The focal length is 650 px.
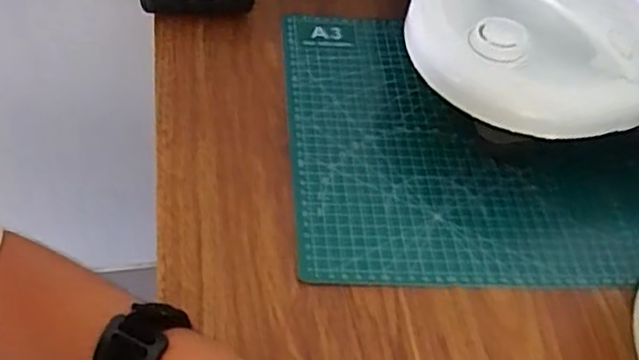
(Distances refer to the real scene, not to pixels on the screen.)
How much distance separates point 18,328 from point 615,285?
1.411 feet

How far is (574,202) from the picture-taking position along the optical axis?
0.569 metres

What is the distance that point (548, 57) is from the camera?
51.3 cm

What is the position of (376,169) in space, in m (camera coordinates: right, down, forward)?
(0.046, -0.009, 0.554)

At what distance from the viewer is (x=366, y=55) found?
64.4 cm

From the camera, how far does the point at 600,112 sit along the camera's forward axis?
0.505m

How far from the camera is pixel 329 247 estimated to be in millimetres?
501

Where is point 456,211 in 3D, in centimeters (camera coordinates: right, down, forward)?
(11.0, 2.5, 54.2)

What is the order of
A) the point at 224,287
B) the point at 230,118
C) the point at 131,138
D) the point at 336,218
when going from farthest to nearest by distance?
the point at 131,138 > the point at 230,118 > the point at 336,218 > the point at 224,287

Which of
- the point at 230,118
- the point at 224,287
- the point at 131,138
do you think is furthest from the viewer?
the point at 131,138

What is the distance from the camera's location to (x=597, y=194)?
1.885ft

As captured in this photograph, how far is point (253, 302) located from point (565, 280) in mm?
241

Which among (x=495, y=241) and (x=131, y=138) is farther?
(x=131, y=138)

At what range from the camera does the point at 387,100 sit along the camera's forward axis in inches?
24.03

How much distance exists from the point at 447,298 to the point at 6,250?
1.003 feet

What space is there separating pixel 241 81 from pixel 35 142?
1.107ft

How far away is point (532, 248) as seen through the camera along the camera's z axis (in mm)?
534

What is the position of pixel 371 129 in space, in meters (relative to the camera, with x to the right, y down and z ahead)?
(0.044, -0.045, 0.585)

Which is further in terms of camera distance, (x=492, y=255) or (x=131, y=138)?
(x=131, y=138)

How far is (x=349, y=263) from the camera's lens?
1.625 ft

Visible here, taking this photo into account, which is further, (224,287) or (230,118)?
(230,118)

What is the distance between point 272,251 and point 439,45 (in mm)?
214

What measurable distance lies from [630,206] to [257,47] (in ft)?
1.183
